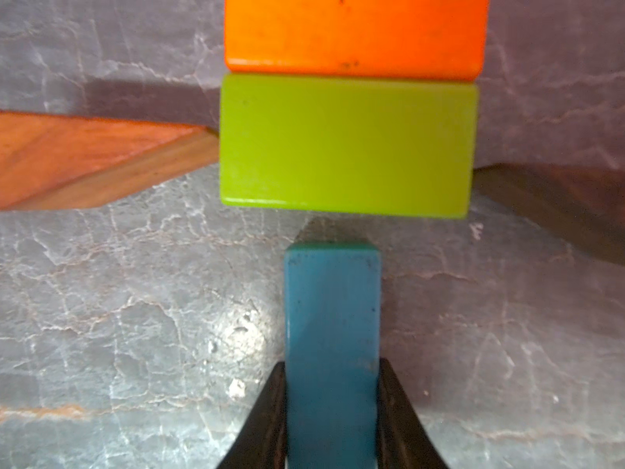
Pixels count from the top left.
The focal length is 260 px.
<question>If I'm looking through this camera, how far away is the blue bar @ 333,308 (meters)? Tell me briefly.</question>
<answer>0.081 meters from the camera.</answer>
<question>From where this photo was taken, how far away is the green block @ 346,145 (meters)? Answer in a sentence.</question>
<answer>It's about 0.062 meters away.</answer>
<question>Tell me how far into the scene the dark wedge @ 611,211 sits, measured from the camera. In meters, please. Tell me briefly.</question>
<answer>Depth: 0.060 meters.</answer>
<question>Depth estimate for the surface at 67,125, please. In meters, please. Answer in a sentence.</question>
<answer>The surface at 67,125 sits about 0.066 meters away.</answer>
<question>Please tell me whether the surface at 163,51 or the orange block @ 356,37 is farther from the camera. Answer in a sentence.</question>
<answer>The surface at 163,51 is more distant.</answer>
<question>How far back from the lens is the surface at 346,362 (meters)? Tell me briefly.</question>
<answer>About 0.082 meters from the camera.</answer>
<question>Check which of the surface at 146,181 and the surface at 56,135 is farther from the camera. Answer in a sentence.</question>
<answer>It's the surface at 146,181.</answer>
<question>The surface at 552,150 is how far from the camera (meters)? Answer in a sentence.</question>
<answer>It's 0.084 meters away.</answer>
